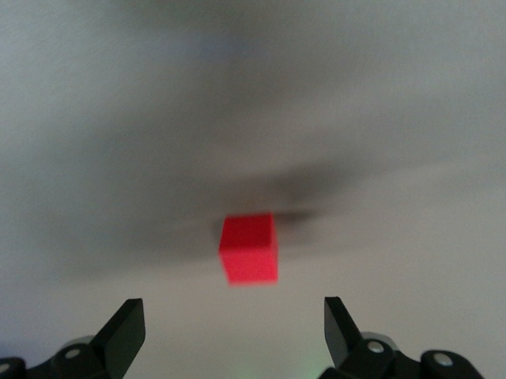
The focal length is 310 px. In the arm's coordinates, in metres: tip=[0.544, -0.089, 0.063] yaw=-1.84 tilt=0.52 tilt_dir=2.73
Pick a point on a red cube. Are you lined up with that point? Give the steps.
Red cube: at (248, 244)
Where the gripper would land: (247, 211)
Gap right in the image ≈ 0.003 m
Gap up in the image ≈ -0.006 m
Image right, in the arm's axes = (cos(yaw), sin(yaw)) = (cos(-1.84), sin(-1.84)) = (-0.266, -0.964)
Image up, in the arm's axes = (-sin(yaw), cos(yaw)) = (0.964, -0.266)
Move = gap right × image right + gap up × image up = 0.003 × (-0.266, -0.964) + (-0.006) × (0.964, -0.266) = (-0.007, -0.001) m
New position = tip + move = (0.544, -0.089) + (-0.007, -0.001) = (0.537, -0.090) m
Distance to move = √((-0.007)² + (-0.001)²) = 0.007 m
Lined up (within 0.02 m)? 0.007 < 0.02, so yes
